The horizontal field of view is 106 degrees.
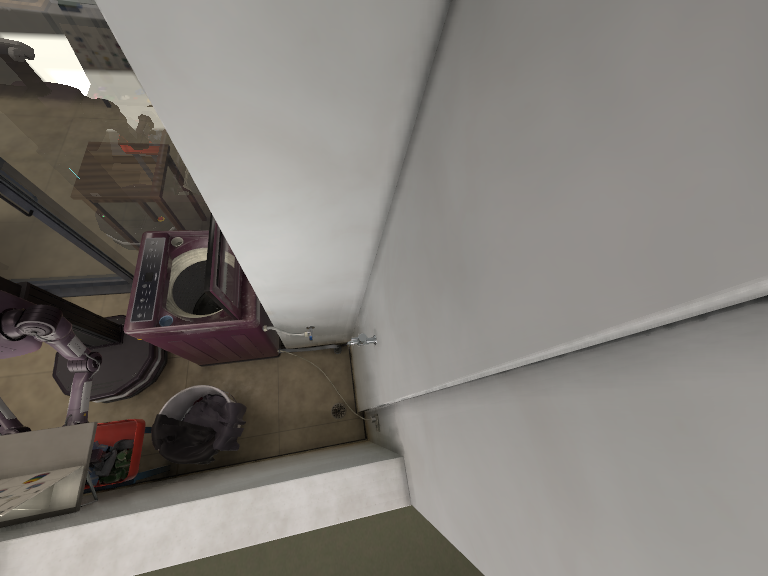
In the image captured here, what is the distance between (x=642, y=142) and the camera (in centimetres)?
19.8

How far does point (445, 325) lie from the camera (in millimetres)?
529

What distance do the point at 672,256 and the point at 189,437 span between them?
2.16 meters

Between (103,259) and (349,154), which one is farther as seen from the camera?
(103,259)

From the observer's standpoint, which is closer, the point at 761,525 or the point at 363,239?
the point at 761,525

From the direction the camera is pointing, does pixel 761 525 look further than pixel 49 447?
No

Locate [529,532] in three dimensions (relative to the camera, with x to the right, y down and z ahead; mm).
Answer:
(207, 348, 414)

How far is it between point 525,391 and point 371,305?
34.73 inches

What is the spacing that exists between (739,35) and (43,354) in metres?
3.08

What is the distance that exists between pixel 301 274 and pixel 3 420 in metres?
1.42

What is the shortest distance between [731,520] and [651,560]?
95mm

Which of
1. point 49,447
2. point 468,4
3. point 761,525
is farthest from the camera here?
point 49,447

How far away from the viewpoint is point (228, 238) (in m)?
0.85

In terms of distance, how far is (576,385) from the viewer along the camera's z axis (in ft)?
1.04

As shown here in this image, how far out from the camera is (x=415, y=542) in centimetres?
794.0

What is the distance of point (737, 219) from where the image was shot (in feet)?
0.51

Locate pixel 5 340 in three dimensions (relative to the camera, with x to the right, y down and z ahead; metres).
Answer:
(-1.431, 0.199, 1.099)

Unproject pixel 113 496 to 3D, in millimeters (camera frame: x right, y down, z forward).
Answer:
(-1273, 981, 1368)

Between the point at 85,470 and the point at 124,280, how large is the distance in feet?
4.81

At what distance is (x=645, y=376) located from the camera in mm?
250

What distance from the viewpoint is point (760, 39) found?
5.68 inches

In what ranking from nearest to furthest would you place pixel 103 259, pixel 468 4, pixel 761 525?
1. pixel 761 525
2. pixel 468 4
3. pixel 103 259

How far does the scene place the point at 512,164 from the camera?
0.33 m
